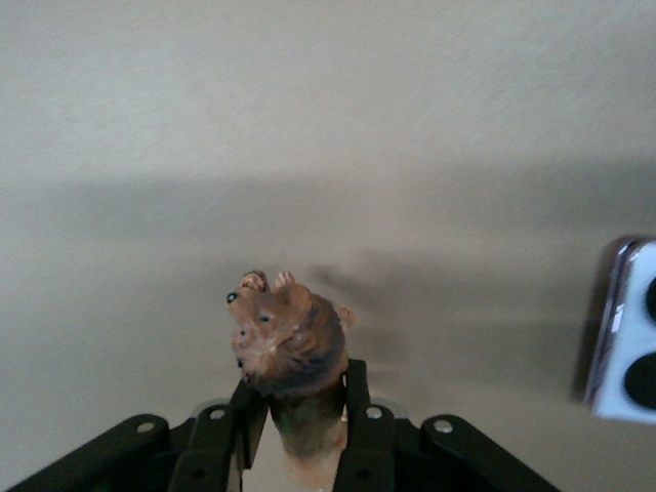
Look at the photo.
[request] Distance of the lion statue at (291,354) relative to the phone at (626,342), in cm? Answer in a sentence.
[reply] A straight line from the phone at (626,342) to the lion statue at (291,354) would be 15.4 centimeters long.
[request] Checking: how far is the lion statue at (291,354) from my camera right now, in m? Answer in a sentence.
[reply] Relative to the camera, the lion statue at (291,354) sits at a depth of 0.112 meters.
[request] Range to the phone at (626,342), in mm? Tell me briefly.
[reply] The depth of the phone at (626,342) is 173 millimeters.
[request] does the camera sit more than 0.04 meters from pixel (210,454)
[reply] yes
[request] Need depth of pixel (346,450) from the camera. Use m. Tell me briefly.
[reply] Pixel (346,450) lies at roughly 0.095 meters from the camera.
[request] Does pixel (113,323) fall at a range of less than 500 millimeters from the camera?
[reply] yes
